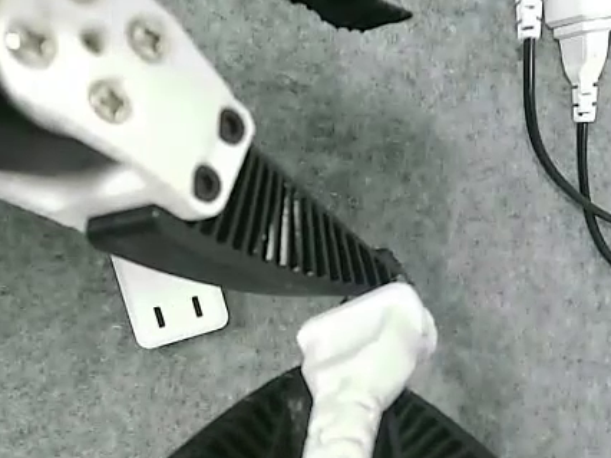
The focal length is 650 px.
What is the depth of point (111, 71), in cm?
8.7
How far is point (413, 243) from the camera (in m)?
0.264
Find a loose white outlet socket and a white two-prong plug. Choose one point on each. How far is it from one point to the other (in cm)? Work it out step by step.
Loose white outlet socket: pixel (171, 306), depth ≈ 21.8 cm
White two-prong plug: pixel (363, 349), depth ≈ 12.6 cm
Difference in the image plane ≈ 6.5 cm
Depth difference = 21.8 − 12.6 = 9.2 cm
Straight-line distance = √(difference in the image plane² + depth difference²) = √(6.5² + 9.2²) = 11.3 cm
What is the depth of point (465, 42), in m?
0.268
